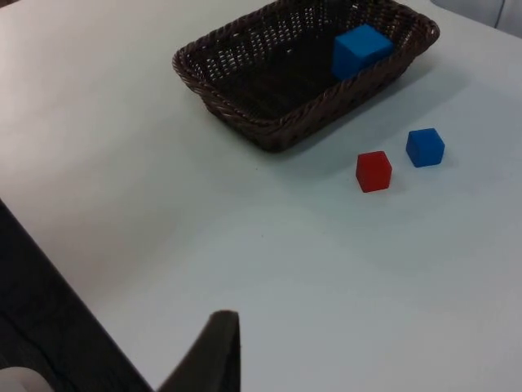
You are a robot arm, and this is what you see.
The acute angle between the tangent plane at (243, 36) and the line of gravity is 16 deg.
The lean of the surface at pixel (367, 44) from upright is 87 deg.
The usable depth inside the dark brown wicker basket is 5.7 cm.
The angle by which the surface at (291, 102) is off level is 0 deg.
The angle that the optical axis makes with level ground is 47 deg.
